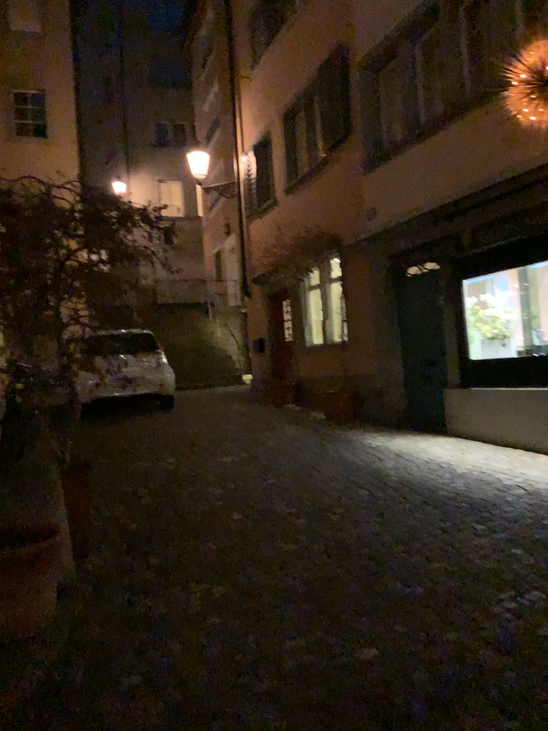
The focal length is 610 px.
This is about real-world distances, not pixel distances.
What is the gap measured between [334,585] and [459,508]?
1495 mm

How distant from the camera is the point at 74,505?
3.73 metres

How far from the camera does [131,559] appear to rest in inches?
150

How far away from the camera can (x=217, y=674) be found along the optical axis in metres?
2.47

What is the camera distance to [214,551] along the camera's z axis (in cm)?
388

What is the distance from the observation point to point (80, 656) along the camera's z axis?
104 inches

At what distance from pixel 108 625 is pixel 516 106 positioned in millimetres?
4434

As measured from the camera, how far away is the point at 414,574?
3.29 metres

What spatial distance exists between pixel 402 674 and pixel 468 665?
0.85ft

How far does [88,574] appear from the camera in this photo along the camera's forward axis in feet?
11.6

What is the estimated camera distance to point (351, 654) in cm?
251

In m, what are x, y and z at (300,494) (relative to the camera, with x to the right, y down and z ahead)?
(0.22, 1.12, 4.98)

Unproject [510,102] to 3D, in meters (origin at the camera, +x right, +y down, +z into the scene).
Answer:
(1.81, -1.93, 4.60)

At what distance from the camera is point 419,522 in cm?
410

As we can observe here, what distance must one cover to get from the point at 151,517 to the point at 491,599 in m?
2.71

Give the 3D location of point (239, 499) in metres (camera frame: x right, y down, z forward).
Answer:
(-0.27, 1.17, 4.97)
